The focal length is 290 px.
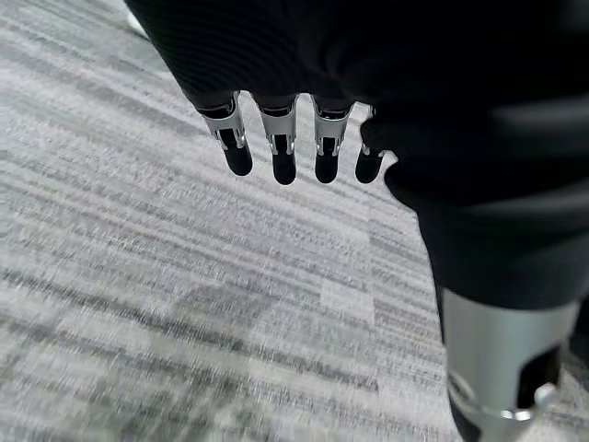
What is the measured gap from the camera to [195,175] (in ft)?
1.36

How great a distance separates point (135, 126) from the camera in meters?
0.42

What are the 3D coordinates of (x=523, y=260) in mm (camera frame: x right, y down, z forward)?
(43, 4, 56)

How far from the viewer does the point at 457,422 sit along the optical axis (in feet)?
0.28

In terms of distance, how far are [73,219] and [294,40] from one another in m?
0.33

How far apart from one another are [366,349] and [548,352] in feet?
1.04

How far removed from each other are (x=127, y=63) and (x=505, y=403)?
0.66m

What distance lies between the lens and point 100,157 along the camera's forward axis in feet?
1.19

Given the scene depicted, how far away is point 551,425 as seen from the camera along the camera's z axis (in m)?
0.41

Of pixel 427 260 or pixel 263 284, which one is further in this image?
pixel 427 260

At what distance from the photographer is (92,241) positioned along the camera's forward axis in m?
0.29

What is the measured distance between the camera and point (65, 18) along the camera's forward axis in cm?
50.6

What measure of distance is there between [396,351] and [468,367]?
1.098ft

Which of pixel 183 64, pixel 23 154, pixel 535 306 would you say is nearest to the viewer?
pixel 535 306

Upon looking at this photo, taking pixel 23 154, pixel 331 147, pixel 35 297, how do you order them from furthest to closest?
pixel 23 154 > pixel 35 297 > pixel 331 147

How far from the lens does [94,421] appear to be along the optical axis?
0.21 m

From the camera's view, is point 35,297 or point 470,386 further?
point 35,297

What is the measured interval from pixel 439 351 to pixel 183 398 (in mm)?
341

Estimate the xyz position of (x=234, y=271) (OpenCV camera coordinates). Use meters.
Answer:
(-0.080, 0.040, 0.345)

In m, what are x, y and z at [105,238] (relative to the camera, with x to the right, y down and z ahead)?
(-0.203, 0.001, 0.300)

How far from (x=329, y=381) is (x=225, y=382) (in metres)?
0.11

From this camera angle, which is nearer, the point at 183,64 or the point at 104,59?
the point at 183,64

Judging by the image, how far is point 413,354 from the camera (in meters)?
0.39
